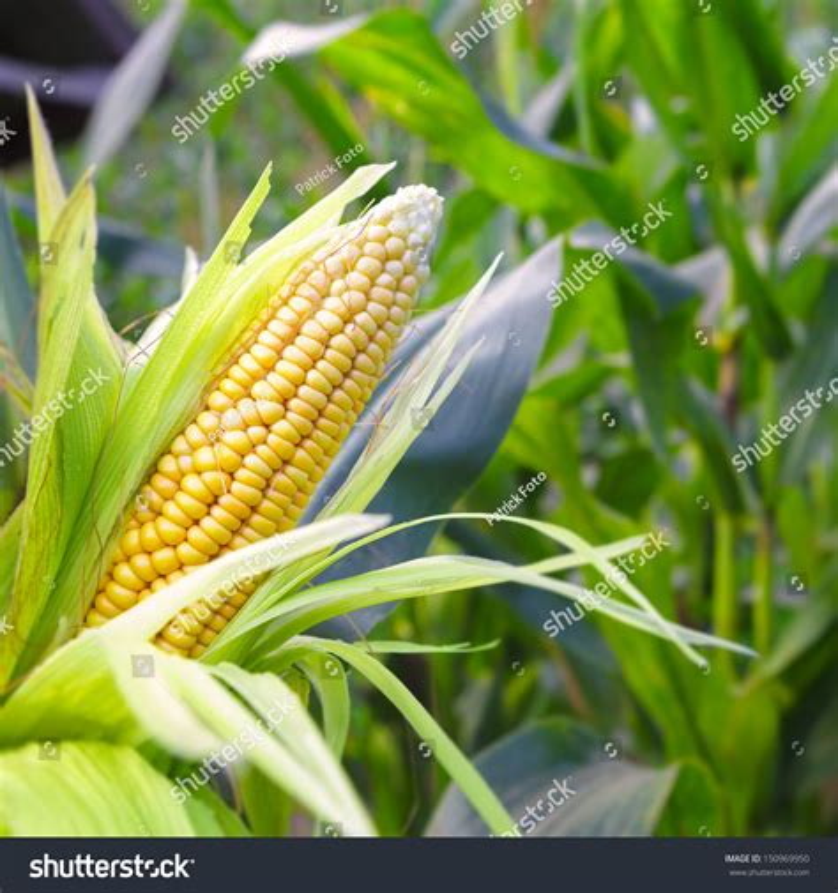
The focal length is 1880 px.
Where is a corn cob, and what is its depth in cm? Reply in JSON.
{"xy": [273, 416], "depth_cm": 53.3}
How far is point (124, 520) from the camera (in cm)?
54.1
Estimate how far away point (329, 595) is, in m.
0.520
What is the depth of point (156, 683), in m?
0.473
